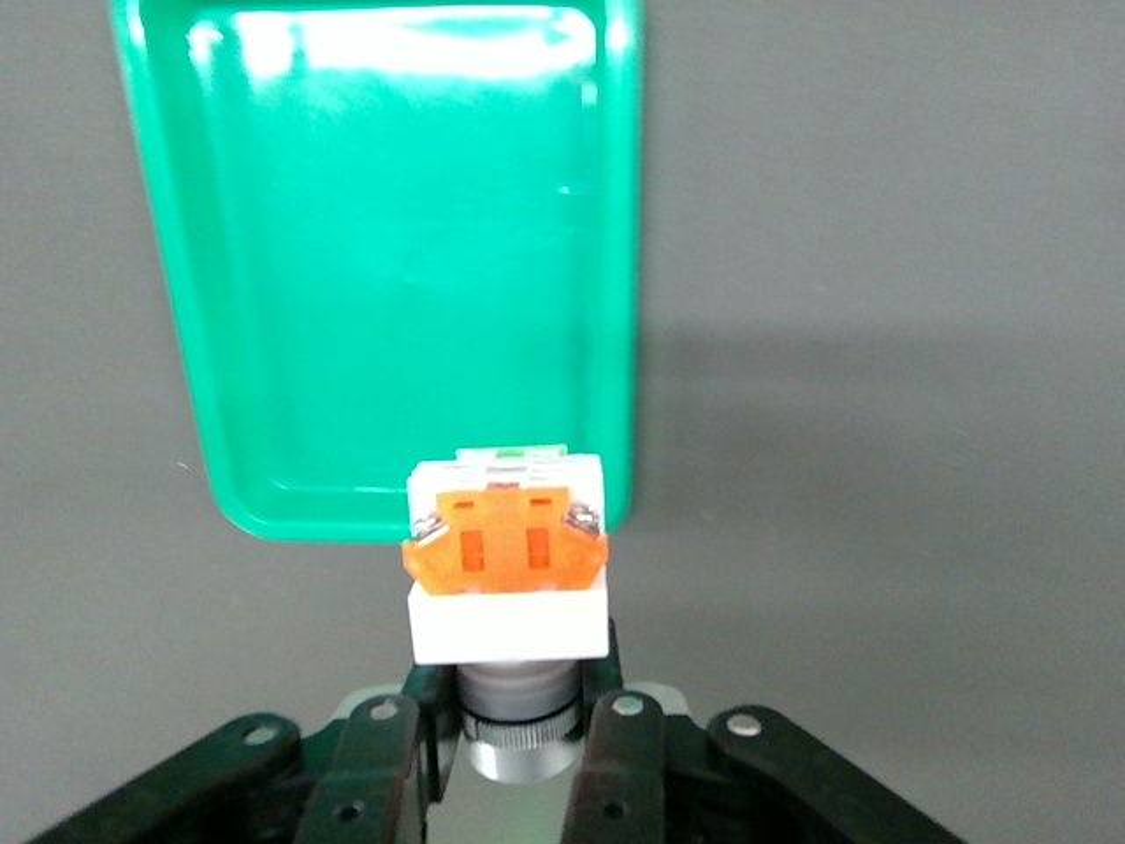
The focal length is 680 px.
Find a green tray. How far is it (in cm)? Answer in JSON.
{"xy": [392, 185], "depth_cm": 38.9}
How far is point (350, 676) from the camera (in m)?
0.519
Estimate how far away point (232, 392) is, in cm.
42.7
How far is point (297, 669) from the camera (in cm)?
51.9
